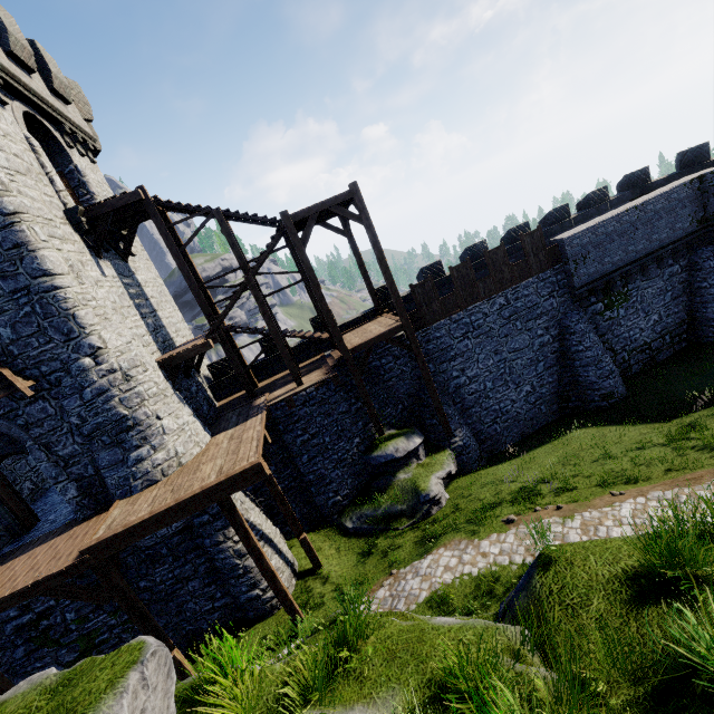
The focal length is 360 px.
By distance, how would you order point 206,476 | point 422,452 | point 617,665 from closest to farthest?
point 617,665
point 206,476
point 422,452

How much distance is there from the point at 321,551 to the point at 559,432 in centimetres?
1190

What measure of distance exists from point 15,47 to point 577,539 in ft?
81.5

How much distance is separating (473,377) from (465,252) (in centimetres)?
769

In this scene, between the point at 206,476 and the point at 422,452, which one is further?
the point at 422,452

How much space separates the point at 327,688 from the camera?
15.0 feet

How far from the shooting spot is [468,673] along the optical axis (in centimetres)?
435

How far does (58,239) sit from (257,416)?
28.4 ft

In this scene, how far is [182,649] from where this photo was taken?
12547 millimetres

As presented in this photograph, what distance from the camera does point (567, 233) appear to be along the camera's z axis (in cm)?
1759

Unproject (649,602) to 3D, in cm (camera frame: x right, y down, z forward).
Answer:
(363, 305, 442)

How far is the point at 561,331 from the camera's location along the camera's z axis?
1853 centimetres

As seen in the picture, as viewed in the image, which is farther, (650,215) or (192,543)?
(650,215)

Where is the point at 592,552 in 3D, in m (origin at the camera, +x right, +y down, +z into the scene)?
(3.56, 2.95, 5.38)

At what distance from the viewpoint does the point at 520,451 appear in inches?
699

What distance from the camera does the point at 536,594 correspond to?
5195mm

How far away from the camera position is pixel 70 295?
10836 mm

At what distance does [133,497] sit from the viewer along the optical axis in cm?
1139

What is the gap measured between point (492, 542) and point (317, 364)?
421 inches

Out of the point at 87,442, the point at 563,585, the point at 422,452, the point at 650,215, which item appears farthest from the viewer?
the point at 650,215

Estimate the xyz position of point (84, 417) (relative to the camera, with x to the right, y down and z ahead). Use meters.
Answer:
(-8.62, 1.92, 11.28)

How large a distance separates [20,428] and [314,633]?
35.2 ft

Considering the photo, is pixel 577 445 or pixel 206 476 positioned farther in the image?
pixel 577 445
